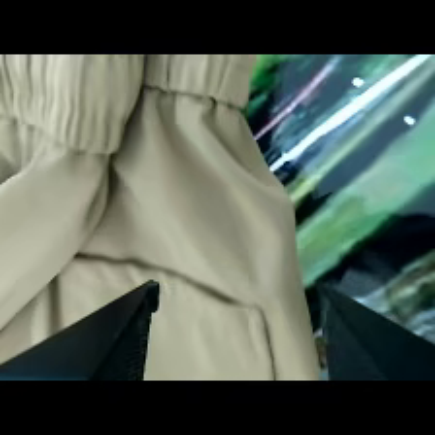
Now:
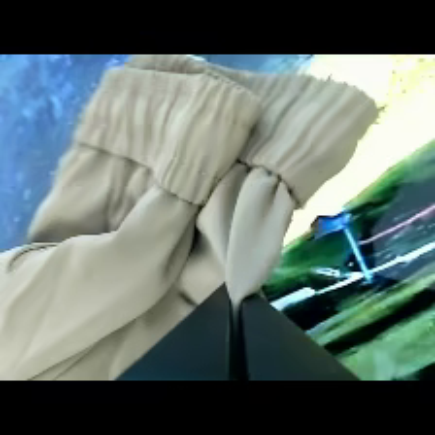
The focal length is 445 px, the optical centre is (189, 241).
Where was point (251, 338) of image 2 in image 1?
on the gripper
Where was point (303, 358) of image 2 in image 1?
on the gripper
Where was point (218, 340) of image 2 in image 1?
on the gripper
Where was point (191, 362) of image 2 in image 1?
on the gripper
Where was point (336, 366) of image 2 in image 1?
on the gripper
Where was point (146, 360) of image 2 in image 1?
on the gripper
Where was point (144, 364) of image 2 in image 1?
on the gripper
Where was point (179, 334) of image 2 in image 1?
on the gripper
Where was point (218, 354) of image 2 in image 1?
on the gripper
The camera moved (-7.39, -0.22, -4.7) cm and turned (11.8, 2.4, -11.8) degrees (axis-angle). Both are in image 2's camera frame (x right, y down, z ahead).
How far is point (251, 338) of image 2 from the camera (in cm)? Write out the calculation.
In image 1: it moves with the camera, so can't triangulate
Estimated depth: about 11.9 cm
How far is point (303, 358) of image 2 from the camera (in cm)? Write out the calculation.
In image 1: it moves with the camera, so can't triangulate
Estimated depth: about 10.6 cm
